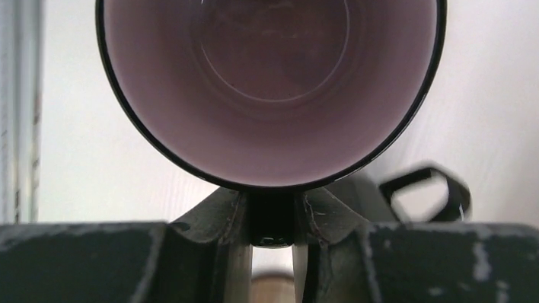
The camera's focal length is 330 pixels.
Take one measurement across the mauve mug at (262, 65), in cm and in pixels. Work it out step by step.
Actual span ≈ 8.6 cm
Edges: (104, 65), (436, 65)
Span in pixels = 436 − 104 = 332 px
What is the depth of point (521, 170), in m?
0.270
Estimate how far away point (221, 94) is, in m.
0.132
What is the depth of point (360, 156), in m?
0.093
